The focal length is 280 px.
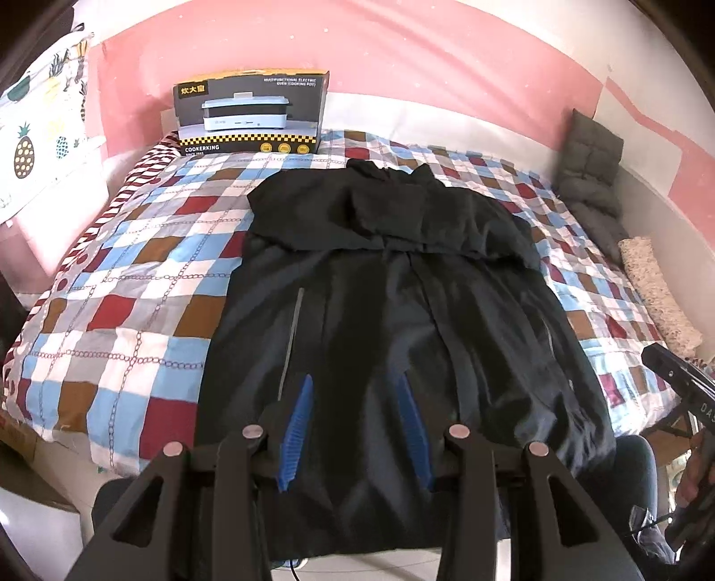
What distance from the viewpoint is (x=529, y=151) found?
819mm

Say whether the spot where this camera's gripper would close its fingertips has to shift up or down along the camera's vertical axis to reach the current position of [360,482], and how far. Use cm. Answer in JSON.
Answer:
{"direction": "down", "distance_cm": 10.2}

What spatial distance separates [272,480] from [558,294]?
578mm

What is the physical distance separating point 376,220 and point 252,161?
1.487 feet

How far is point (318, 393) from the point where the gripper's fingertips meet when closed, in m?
0.117

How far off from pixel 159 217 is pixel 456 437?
0.575 metres

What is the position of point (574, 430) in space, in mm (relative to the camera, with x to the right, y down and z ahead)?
(259, 144, 219)

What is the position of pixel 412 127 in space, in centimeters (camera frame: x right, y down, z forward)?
(20.5, -63.1, 79.9)

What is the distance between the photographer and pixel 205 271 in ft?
1.143

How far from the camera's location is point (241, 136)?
61.4cm

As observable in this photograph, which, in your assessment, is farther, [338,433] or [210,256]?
[210,256]

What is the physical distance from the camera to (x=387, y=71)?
64.1 cm

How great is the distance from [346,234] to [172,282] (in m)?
0.255

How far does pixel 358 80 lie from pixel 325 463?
98.1 cm

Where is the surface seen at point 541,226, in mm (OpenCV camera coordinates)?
(560, -241, 656)

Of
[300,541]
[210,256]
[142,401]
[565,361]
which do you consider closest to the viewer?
[300,541]

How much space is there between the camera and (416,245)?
1.294 feet

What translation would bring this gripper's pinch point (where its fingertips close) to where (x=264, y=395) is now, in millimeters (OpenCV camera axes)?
(-79, 43, 96)

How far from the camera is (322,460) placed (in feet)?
0.648

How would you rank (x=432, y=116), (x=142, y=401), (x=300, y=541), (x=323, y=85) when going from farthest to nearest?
1. (x=432, y=116)
2. (x=323, y=85)
3. (x=142, y=401)
4. (x=300, y=541)

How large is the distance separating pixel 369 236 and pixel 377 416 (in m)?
0.250

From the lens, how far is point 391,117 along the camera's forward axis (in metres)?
0.774

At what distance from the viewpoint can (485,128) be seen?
2.543 ft

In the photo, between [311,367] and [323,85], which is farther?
[323,85]

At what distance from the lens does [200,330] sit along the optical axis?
11.10 inches

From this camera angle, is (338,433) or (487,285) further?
(487,285)

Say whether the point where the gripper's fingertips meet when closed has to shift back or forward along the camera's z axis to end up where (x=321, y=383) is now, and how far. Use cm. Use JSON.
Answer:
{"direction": "forward", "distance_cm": 11.2}
